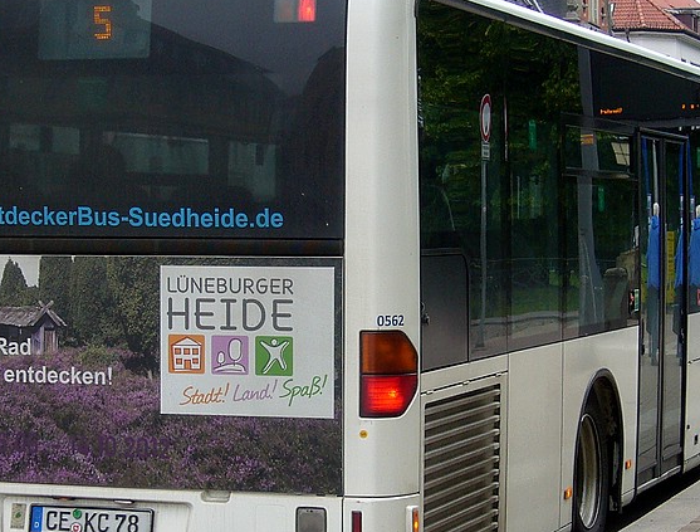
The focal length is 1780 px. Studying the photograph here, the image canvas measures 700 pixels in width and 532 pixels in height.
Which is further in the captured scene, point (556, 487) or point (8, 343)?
point (556, 487)

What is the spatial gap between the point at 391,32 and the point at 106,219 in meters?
1.29

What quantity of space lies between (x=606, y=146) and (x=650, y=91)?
122cm

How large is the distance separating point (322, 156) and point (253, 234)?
0.39 m

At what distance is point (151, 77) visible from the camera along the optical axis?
266 inches

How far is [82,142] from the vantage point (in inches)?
268

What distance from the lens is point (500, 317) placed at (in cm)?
744

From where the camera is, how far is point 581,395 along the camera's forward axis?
8692 millimetres

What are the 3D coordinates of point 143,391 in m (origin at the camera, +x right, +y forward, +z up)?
(-0.77, 6.69, -0.47)

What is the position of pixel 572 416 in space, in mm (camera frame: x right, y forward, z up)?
(1066, 8543, -722)

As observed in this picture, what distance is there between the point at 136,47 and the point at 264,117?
60cm

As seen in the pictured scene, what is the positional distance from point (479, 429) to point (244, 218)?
1.38 meters

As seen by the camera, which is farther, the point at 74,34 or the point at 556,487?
the point at 556,487

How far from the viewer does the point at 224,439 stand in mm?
6597

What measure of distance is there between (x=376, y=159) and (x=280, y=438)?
1.08 meters

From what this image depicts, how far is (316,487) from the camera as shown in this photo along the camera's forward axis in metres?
6.49

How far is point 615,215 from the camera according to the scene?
941cm

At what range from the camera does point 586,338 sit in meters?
8.78

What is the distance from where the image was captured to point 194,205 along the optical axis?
665 centimetres

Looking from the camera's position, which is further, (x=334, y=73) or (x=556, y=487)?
(x=556, y=487)

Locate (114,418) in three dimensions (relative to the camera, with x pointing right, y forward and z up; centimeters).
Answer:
(-89, 673, -57)
